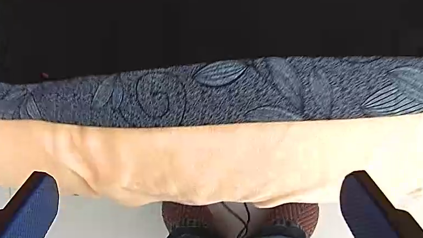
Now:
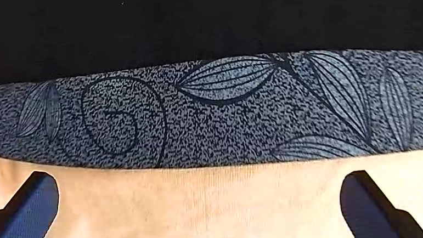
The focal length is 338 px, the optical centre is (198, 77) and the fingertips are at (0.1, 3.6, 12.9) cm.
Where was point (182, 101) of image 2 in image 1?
[195, 85]
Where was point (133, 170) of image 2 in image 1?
[165, 128]
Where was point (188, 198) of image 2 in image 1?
[198, 147]
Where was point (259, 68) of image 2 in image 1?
[238, 67]
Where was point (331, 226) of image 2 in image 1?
[290, 173]
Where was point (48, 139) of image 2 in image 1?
[112, 109]
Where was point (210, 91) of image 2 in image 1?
[211, 80]
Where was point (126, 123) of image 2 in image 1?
[162, 98]
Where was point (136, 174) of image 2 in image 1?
[167, 130]
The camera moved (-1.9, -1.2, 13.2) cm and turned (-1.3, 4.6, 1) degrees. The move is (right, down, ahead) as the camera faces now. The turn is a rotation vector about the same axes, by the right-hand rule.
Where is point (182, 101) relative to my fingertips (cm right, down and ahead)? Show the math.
Match in image 1: (195, 85)
Lens distortion: small
Corrected for the turn = (195, 85) rotated by (1.3, -4.6, -1) degrees = (168, 78)
Disparity in y = 78 - 101 = -23 px
Pixels from centre = 78 - 77 = 1 px
Depth = (focal length * move down - pixels from centre * move ahead) / disparity = (338 * (-1.2) - 1 * 13.2) / (-23) = (-405.6 - 13.2) / (-23) = -418.8 / (-23) = 18.2 cm
Right of the camera = (x - centre x) * depth / focal length = (182 - 198) * 18.2 / 338 = -0.9 cm
Down from the camera = (y - centre y) * depth / focal length = (101 - 77) * 18.2 / 338 = 1.3 cm
From the fingertips = (right, down, depth) - fingertips = (-0.9, 1.3, 18.2) - (0.1, 3.6, 12.9) = (-1.0, -2.3, 5.3) cm
Is that point where the fingertips would close? no
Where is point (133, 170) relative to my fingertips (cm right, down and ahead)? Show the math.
Match in image 1: (165, 128)
Lens distortion: too large to triangulate
Depth by eye: about 19.7 cm
Right of the camera: about -4.0 cm
Down from the camera: about 5.6 cm
From the fingertips = (right, down, depth) - fingertips = (-4.0, 5.6, 19.7) - (0.1, 3.6, 12.9) = (-4.1, 2.0, 6.8) cm
Is that point where the fingertips would close? no
